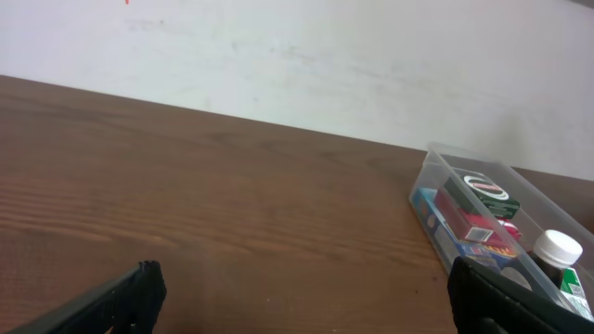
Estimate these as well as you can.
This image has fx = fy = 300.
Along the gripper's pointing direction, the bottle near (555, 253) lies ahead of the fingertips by 136 millimeters.
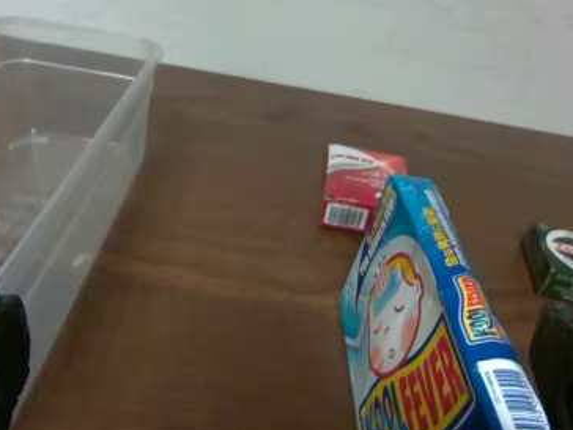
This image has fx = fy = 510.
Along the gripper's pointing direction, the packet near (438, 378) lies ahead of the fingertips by 74 millimeters.
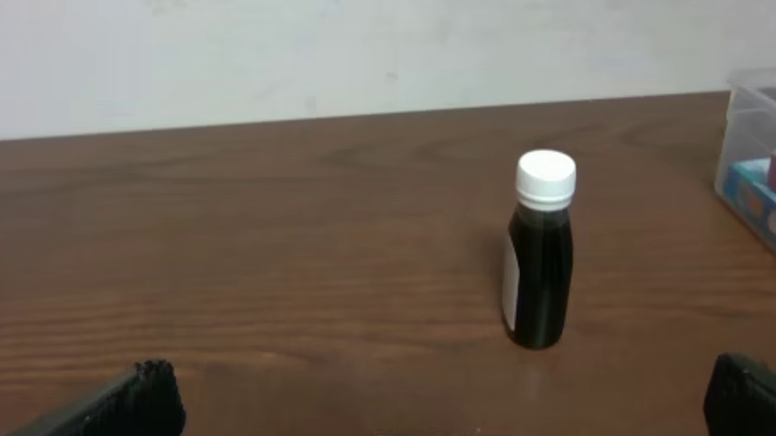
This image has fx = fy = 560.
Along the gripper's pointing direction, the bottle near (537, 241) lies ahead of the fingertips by 178 millimeters.
